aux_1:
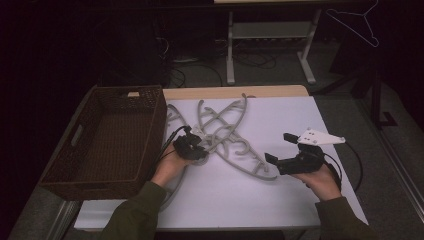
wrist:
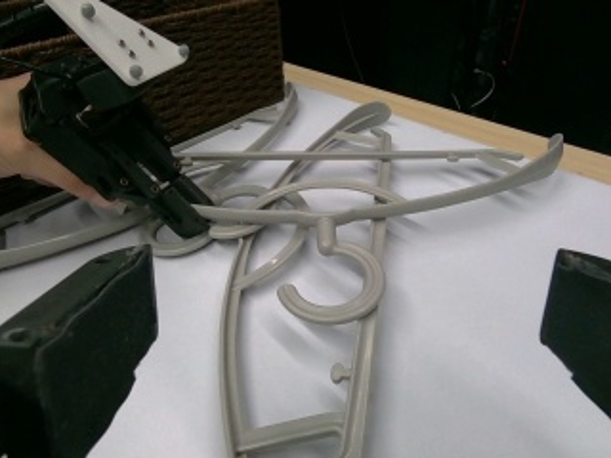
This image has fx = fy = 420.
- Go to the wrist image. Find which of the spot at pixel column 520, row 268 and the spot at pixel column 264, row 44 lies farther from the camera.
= spot at pixel column 264, row 44
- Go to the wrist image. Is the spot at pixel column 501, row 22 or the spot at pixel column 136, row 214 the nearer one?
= spot at pixel column 136, row 214
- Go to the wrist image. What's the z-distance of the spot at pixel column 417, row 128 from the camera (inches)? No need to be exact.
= 17
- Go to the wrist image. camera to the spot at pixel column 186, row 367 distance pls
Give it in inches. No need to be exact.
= 9
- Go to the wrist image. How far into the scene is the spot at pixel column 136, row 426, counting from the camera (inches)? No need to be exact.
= 8
